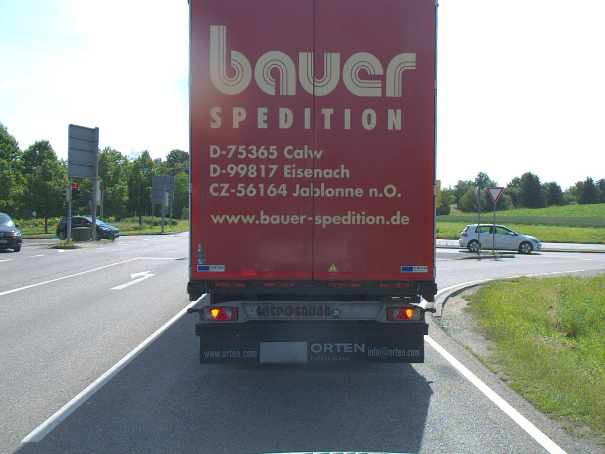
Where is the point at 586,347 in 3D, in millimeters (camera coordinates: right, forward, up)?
(3911, 8437, -1588)

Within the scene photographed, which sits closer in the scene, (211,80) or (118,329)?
(211,80)

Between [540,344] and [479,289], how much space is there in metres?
6.98

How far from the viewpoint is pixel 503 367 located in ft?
22.5

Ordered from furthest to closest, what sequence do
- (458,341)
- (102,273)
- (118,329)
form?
(102,273)
(118,329)
(458,341)

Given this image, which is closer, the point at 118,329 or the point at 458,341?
the point at 458,341

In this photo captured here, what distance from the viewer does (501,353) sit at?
25.2ft

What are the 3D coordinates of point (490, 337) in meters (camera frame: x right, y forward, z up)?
(2.71, 8.83, -1.51)

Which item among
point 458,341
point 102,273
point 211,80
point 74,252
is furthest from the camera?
point 74,252

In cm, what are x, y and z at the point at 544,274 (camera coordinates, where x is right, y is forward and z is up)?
(809, 2048, -152)

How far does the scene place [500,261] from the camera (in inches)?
1006

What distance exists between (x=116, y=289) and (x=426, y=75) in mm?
9393

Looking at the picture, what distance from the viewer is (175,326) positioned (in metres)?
9.04

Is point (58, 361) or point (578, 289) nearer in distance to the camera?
point (58, 361)

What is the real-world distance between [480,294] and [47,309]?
29.2 ft

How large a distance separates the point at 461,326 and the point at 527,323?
40.8 inches

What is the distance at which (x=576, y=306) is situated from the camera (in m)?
12.4

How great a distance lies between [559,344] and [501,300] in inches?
189

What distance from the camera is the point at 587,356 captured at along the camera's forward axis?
735 centimetres

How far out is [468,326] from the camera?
9655 mm

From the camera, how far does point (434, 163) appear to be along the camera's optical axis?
6.31 m

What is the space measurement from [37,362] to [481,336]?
235 inches

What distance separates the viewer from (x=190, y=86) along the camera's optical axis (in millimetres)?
6246
